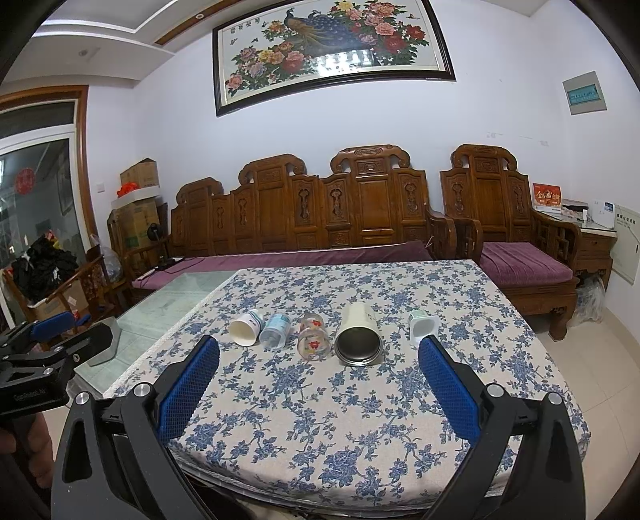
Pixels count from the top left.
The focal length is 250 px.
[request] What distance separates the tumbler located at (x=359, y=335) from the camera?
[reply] approximately 0.469 m
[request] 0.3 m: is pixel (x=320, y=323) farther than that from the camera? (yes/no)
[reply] yes
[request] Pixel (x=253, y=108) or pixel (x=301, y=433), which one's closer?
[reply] pixel (x=301, y=433)
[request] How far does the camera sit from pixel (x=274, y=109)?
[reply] approximately 1.505 m
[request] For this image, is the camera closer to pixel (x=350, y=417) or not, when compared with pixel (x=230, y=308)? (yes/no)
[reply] yes
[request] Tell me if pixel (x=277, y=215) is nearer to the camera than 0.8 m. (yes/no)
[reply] no
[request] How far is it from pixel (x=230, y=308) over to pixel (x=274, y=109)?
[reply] approximately 1.508 m
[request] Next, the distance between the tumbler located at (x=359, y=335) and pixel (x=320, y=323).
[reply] approximately 0.090 m
